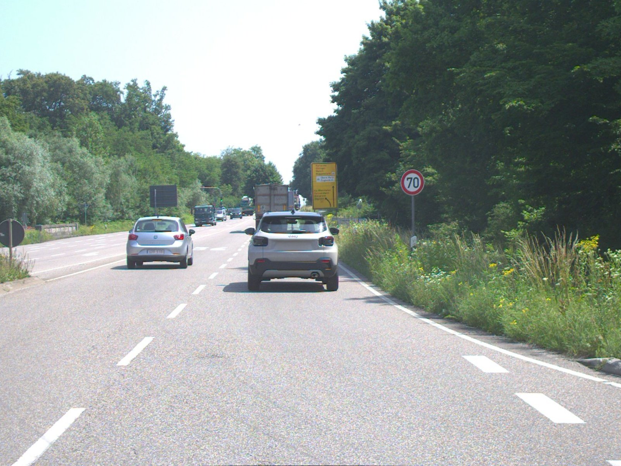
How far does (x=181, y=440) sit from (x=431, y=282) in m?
12.5

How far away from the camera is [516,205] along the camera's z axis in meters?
56.6

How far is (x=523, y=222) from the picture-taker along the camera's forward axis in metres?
54.5

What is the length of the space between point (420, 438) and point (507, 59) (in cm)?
2477

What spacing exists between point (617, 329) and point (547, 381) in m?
1.74

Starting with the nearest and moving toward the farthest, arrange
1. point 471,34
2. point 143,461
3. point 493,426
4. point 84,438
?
point 143,461 < point 84,438 < point 493,426 < point 471,34

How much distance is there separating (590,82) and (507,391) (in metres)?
17.7

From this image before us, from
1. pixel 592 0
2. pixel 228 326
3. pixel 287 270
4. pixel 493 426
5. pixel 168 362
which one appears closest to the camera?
pixel 493 426

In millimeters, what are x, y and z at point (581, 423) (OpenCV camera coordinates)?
(2040, 1424, 10030)

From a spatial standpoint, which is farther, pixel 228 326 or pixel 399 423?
pixel 228 326

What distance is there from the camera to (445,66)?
36.5m

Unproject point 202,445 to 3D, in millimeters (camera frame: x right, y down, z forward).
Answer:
(-729, 1417, 8935)

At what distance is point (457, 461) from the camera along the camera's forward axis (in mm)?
8501

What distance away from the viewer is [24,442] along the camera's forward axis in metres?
8.87

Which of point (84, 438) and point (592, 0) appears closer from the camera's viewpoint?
point (84, 438)

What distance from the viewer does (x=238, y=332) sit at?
17173 millimetres

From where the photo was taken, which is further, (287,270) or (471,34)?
(471,34)

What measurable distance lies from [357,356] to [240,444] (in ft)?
18.9

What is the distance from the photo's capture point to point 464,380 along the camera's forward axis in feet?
40.9

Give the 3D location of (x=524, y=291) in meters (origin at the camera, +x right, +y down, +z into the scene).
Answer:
(2.71, 0.73, 16.80)

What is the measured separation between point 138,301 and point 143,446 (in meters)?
14.1

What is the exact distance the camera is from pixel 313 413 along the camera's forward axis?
10.3 meters

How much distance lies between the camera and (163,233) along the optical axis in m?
35.5
